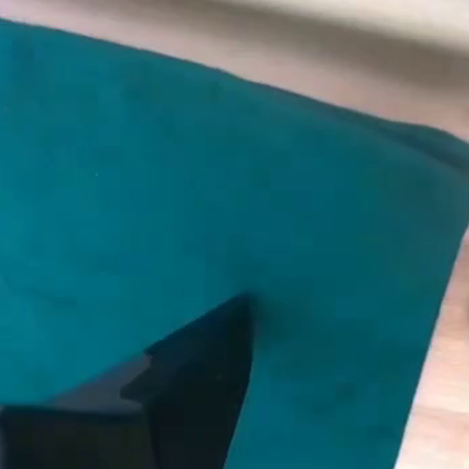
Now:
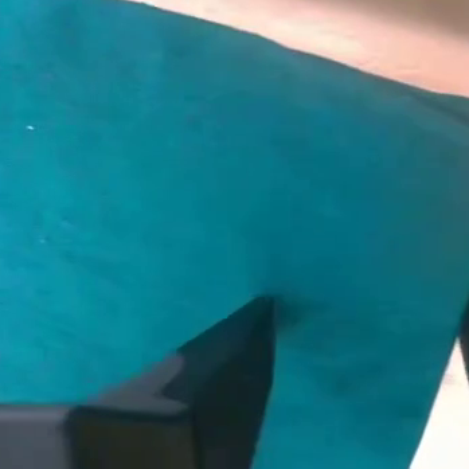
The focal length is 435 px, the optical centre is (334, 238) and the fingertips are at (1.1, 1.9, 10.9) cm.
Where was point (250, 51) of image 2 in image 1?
[207, 85]
